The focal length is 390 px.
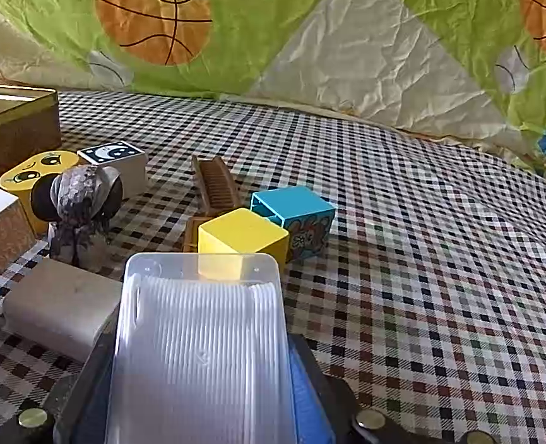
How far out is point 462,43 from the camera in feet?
1.391

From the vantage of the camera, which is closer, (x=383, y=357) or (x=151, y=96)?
(x=383, y=357)

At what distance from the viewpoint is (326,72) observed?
0.457 metres

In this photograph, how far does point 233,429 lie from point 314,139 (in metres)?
0.353

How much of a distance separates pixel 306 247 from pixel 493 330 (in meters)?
0.125

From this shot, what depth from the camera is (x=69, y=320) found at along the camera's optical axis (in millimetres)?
127

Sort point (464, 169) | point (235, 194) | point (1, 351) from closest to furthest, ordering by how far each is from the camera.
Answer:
1. point (1, 351)
2. point (235, 194)
3. point (464, 169)

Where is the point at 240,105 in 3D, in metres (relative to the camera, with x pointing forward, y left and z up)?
(0.482, 0.039, 0.149)

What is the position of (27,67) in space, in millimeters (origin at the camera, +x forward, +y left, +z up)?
(462, 353, 240)

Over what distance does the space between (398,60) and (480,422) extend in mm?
422

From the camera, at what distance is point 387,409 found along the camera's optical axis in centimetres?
14.2

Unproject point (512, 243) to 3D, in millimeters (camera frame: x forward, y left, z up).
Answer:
(297, -215, -15)

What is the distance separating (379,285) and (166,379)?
14.8cm

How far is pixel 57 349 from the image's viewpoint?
0.423ft

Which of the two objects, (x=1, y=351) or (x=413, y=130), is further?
(x=413, y=130)

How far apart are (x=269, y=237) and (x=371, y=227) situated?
0.133 m

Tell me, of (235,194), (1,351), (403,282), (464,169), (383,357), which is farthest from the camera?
(464,169)

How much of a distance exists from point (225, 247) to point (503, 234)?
279 millimetres

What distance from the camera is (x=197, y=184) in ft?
0.863

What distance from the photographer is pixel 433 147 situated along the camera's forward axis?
18.44 inches

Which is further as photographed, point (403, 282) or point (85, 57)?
point (85, 57)

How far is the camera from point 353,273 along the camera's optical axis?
0.221 metres

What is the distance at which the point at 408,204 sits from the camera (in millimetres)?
319
